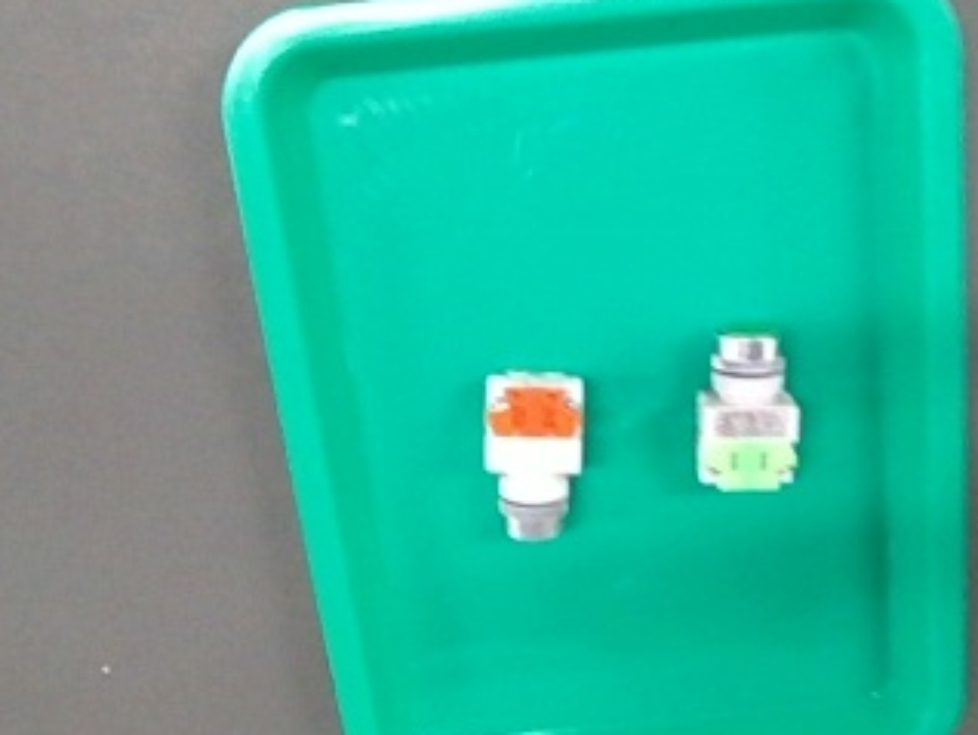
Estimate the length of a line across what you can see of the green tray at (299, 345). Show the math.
Physical size ≈ 26.6 cm
Opposite edges: (281, 426), (967, 356)
Size in the image = √((967 - 281)² + (426 - 356)²) = 690 px
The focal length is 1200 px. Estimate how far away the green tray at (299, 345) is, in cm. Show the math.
Distance from the camera = focal length · physical size / size in the image = 1200 · 26.6 / 690 = 46.3 cm
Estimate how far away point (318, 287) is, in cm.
45.5
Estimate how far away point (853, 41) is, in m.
0.45
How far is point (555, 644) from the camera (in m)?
0.52
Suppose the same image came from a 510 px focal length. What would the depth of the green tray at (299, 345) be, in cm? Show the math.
Distance from the camera = focal length · physical size / size in the image = 510 · 26.6 / 690 = 19.7 cm
